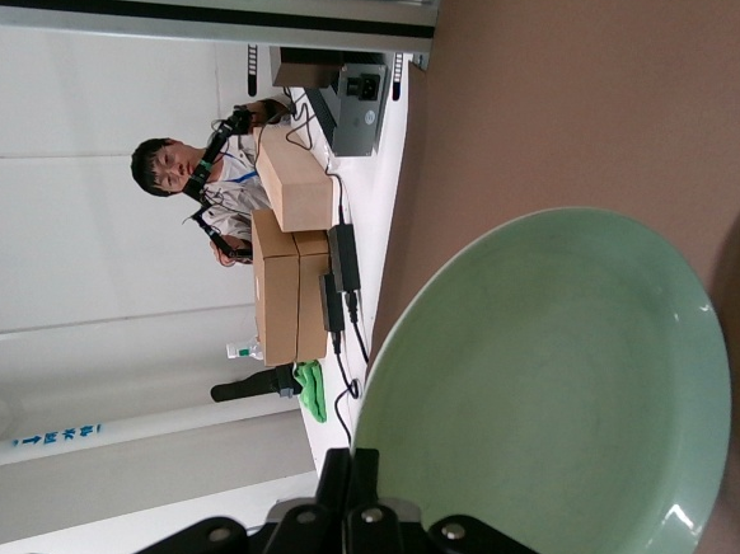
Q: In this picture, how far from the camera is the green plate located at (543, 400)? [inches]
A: 7.6
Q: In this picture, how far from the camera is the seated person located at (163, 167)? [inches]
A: 72.5
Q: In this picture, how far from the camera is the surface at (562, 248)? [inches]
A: 7.0
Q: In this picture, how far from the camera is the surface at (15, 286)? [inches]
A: 82.8
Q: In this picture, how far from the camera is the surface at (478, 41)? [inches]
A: 15.1
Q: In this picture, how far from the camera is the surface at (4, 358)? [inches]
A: 89.6
